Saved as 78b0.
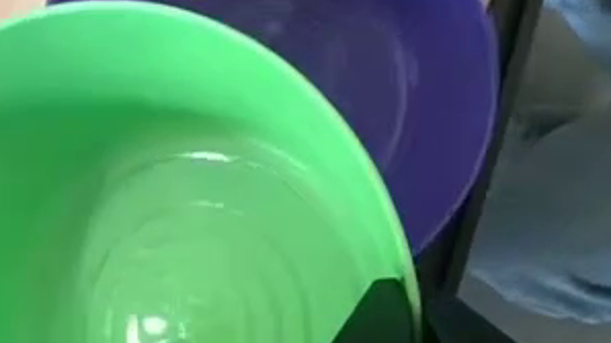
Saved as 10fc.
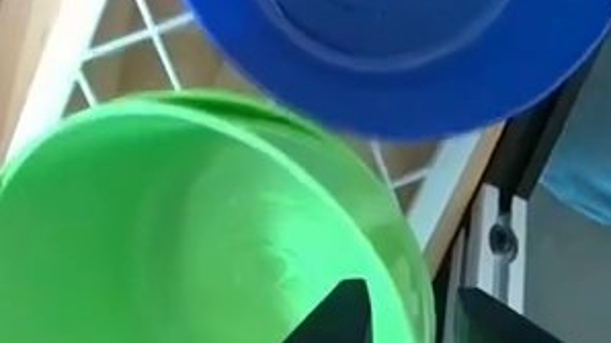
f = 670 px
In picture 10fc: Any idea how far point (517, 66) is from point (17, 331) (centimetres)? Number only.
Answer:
14.7
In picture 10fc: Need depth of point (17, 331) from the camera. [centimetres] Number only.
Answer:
17.0
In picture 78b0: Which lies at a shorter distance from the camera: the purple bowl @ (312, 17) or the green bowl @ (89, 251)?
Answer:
green bowl
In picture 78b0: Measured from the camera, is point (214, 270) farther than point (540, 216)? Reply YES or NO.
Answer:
NO
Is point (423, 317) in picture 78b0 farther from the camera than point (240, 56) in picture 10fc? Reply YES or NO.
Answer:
NO
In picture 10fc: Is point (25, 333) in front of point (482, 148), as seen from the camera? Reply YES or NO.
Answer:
YES
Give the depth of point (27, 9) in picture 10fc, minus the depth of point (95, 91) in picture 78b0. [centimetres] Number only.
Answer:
8.0
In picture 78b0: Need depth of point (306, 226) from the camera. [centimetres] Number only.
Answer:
13.7
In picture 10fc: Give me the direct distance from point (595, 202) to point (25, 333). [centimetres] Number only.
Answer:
44.4
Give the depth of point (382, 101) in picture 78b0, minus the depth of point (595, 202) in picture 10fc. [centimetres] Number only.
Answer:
-28.3
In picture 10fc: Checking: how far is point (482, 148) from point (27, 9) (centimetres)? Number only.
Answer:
15.2
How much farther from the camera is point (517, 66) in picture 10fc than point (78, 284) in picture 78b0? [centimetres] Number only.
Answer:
3.2
